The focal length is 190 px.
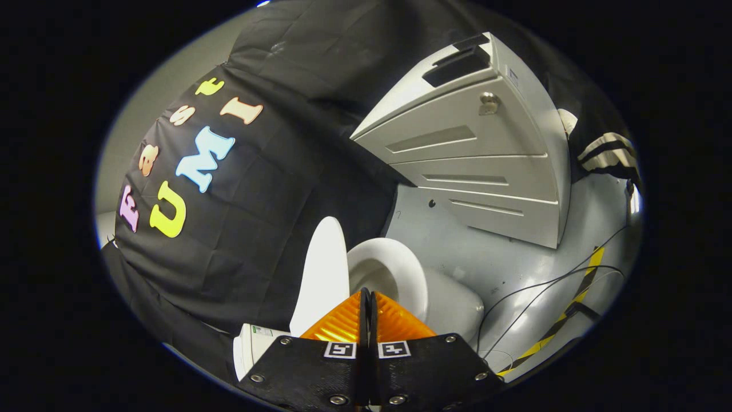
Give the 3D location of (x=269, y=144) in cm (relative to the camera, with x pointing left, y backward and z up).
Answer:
(54.8, -83.9, 42.6)

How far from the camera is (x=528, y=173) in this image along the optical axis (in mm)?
174

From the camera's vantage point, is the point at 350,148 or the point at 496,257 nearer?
the point at 496,257

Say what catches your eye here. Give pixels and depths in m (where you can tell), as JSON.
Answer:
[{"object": "toilet bowl", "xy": [394, 274]}, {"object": "floor", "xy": [502, 257], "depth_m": 0.494}, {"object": "toilet lid", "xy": [322, 277]}, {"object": "grey drawer cabinet", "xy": [474, 159], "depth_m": 0.233}]

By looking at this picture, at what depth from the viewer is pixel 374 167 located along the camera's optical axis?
3.852ft

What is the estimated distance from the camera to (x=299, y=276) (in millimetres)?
916

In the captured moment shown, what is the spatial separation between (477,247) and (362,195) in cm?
73.9

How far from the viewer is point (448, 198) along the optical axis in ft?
1.513

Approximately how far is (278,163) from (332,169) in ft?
1.009

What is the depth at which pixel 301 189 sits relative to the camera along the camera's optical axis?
0.934 meters

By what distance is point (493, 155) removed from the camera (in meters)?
0.197

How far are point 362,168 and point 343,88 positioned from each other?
57.0 cm

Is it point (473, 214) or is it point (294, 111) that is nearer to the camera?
point (473, 214)

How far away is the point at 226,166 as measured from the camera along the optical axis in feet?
2.411

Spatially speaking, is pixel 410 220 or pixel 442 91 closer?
pixel 442 91

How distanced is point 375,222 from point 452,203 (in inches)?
28.57

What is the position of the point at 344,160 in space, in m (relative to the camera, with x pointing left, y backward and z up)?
(0.159, -1.059, 0.359)

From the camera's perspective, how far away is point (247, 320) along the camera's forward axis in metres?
0.727
